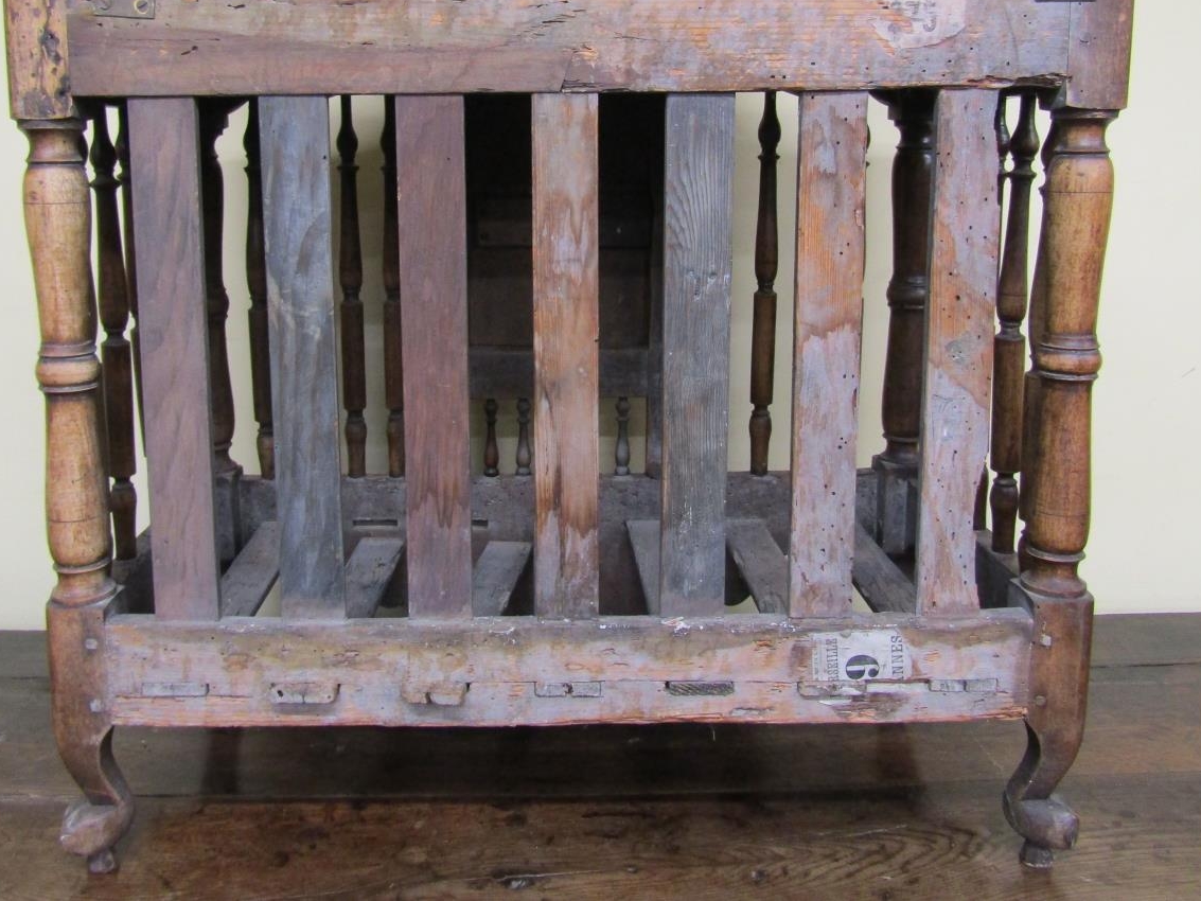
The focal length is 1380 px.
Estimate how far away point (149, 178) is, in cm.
104.2
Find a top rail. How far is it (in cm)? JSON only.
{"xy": [573, 32], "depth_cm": 101.9}
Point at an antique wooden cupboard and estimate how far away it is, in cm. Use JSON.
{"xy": [567, 306], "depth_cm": 105.0}
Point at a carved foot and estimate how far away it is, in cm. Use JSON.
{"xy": [99, 806], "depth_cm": 111.2}
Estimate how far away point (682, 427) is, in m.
1.06
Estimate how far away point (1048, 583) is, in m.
1.08
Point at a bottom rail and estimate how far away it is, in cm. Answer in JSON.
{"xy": [567, 672], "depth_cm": 106.3}
